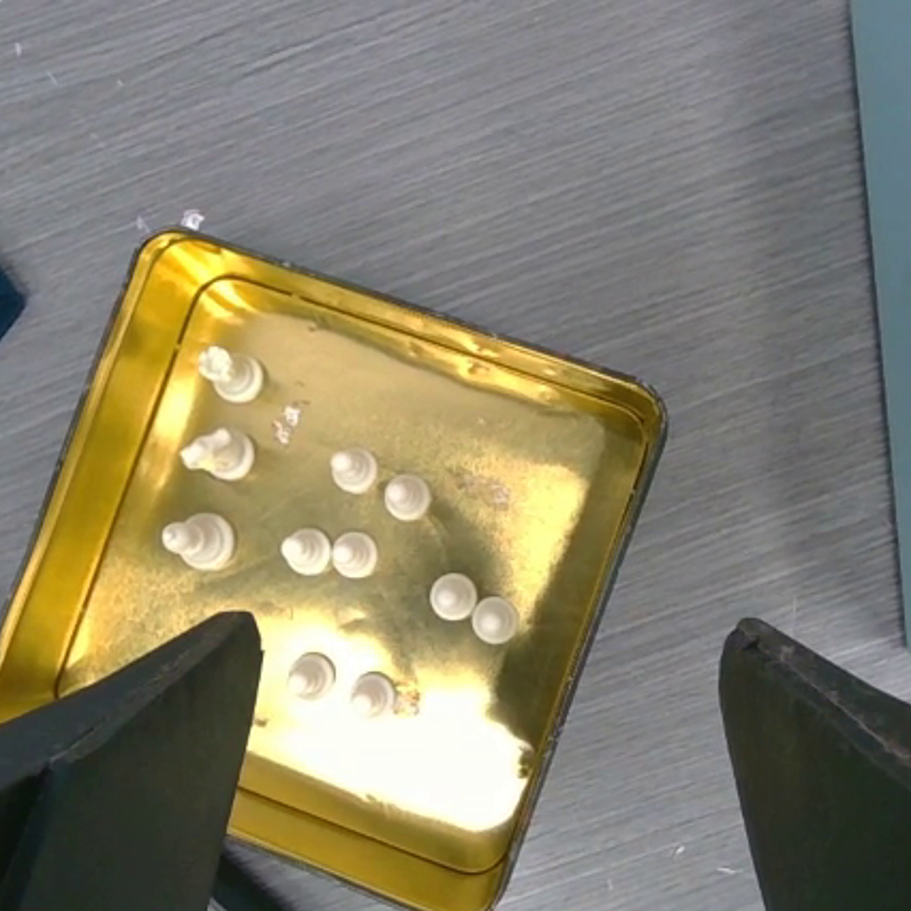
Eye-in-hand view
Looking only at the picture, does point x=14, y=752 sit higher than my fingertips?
no
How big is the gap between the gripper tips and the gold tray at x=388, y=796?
roughly 7.5 in
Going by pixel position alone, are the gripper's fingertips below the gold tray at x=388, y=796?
no
